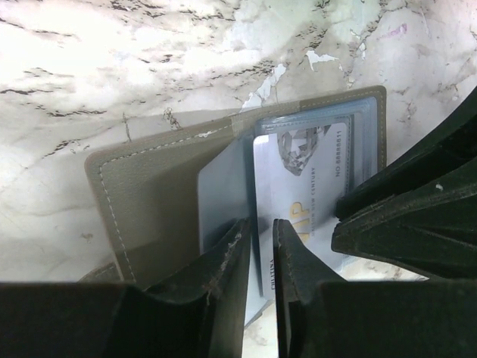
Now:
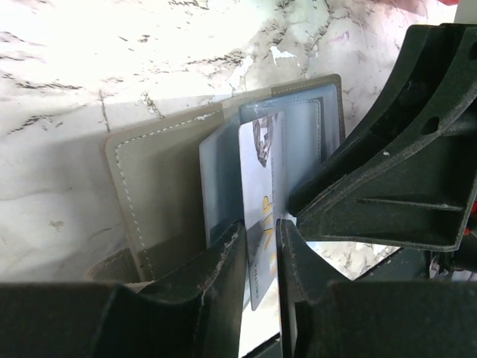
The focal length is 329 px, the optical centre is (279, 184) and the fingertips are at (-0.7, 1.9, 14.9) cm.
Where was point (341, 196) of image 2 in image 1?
[382, 220]
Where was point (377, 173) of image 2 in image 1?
[425, 206]
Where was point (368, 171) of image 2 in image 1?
[415, 201]
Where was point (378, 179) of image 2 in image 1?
[428, 210]
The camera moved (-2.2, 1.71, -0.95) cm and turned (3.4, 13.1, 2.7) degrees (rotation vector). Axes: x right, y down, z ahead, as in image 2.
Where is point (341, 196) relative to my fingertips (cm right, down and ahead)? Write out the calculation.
In image 1: (382, 220)
Lens distortion: small
Without the rotation = (382, 220) rotated by (-3.4, -13.1, -2.7) degrees = (306, 235)
Shift in y = 235 - 196 = 39 px
Pixels from centre = 235 - 184 = 51 px
Depth = (focal length * move down - pixels from centre * move ahead) / shift = (329 * 1.71 - 51 * (-0.95)) / 39 = (562.59 - (-48.45)) / 39 = 611.04 / 39 = 15.7 cm
Right of the camera = (x - centre x) * depth / focal length = (341 - 279) * 15.7 / 329 = 3.0 cm
Down from the camera = (y - centre y) * depth / focal length = (196 - 184) * 15.7 / 329 = 0.6 cm
Offset = (right, down, depth) - fingertips = (3.0, 0.6, 15.7) - (-0.7, 1.9, 14.9) = (3.7, -1.3, 0.8) cm
Would the fingertips close on that exact spot? maybe
